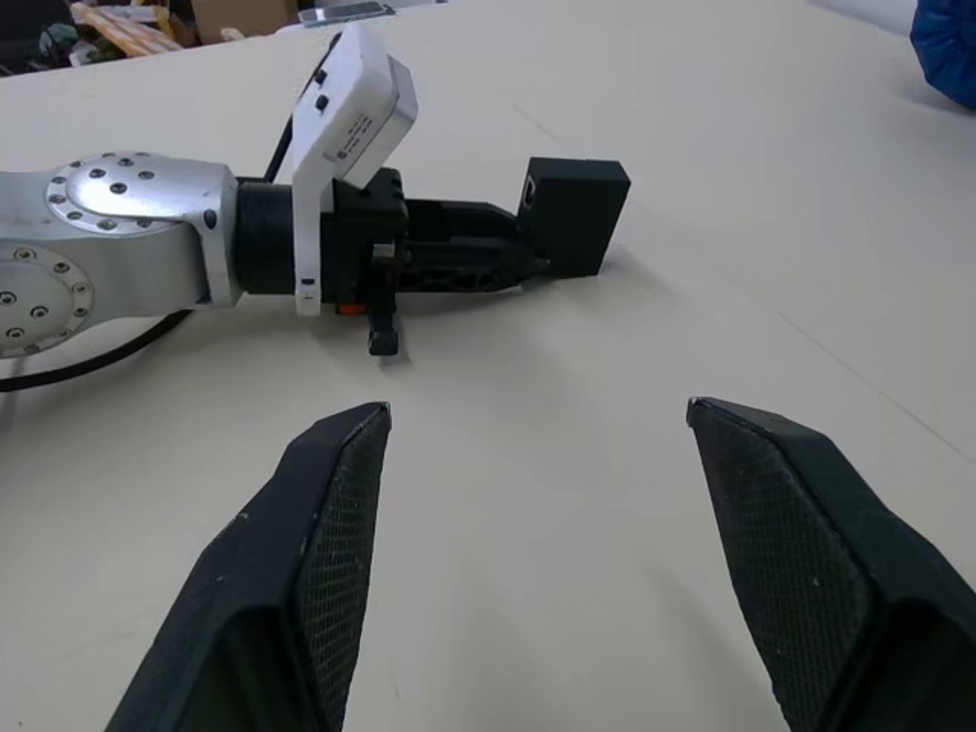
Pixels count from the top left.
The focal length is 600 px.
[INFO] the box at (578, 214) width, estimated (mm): 47
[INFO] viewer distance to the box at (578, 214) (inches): 11.0
